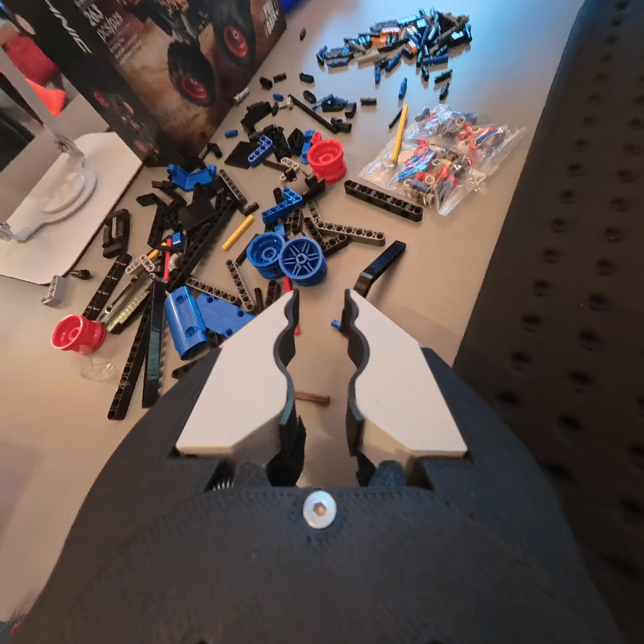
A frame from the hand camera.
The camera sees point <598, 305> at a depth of thirteen centimetres.
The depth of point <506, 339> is fourteen centimetres.
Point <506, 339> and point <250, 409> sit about thirteen centimetres from each other.
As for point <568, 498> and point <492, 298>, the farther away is point <492, 298>.
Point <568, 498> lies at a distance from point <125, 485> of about fifteen centimetres.
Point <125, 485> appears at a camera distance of six centimetres.
